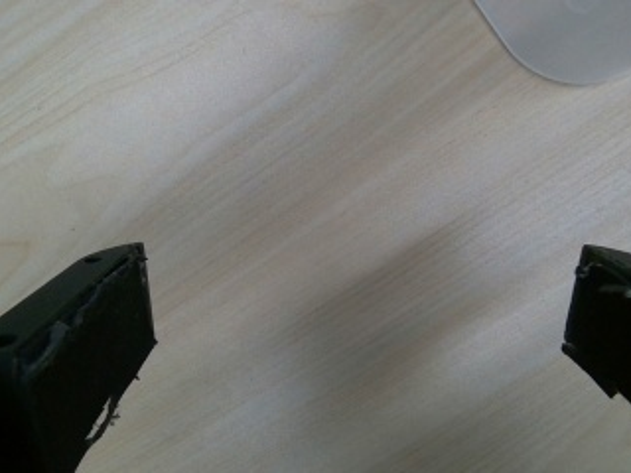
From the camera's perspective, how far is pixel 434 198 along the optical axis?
0.460ft

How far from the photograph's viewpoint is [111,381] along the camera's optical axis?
7.6cm

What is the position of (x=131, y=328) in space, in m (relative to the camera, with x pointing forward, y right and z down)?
(0.082, -0.035, 0.018)

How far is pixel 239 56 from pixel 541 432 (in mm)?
161

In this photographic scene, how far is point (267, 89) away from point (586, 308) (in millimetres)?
112

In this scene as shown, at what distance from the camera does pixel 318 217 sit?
0.143 m

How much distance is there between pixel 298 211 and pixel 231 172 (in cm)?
2.6

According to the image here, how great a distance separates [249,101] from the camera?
144mm

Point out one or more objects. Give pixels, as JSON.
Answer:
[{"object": "clear box", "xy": [594, 32]}]

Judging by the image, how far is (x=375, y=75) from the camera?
5.53 inches

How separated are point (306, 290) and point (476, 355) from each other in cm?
6.0

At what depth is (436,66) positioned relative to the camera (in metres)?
0.139

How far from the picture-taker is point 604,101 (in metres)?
0.135

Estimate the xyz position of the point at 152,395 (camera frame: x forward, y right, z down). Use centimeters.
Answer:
(14.9, -5.7, 5.5)

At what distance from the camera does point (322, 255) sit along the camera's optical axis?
143 mm
